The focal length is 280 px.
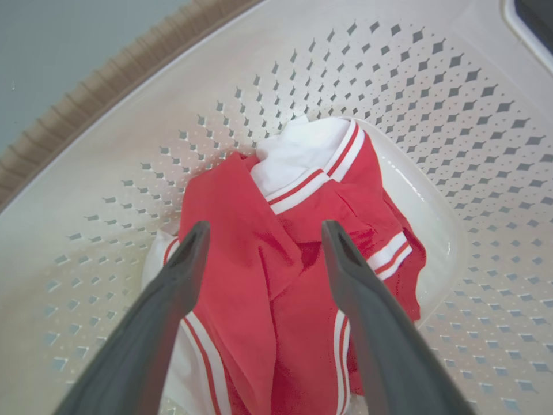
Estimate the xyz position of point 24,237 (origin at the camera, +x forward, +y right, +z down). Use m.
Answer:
(0.119, -0.116, 0.013)

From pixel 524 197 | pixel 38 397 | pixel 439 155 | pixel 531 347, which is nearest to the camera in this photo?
pixel 38 397

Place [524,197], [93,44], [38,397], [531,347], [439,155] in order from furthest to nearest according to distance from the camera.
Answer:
[93,44]
[439,155]
[524,197]
[531,347]
[38,397]

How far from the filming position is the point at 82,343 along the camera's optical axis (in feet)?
0.48

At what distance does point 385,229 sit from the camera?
18.0 centimetres

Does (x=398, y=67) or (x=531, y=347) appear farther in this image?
(x=398, y=67)

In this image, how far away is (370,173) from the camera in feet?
0.63

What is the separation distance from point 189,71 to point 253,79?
4.7 cm

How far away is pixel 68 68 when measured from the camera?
24.2 cm

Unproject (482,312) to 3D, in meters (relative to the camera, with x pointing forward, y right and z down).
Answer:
(0.178, 0.134, 0.068)

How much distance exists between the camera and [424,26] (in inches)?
6.24

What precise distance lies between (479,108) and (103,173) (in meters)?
0.22

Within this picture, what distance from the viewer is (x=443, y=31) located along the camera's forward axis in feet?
0.51

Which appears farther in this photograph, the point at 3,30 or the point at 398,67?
the point at 3,30

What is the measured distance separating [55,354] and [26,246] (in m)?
0.06

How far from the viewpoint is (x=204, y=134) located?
17.7 centimetres

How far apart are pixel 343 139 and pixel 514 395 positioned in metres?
0.17

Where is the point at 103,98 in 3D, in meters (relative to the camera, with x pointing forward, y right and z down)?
(0.112, -0.071, -0.045)

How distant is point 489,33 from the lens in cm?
14.3

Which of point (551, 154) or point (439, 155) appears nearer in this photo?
point (551, 154)

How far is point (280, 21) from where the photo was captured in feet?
0.48

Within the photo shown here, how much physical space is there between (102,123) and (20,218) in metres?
0.06

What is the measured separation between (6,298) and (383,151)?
0.26 m
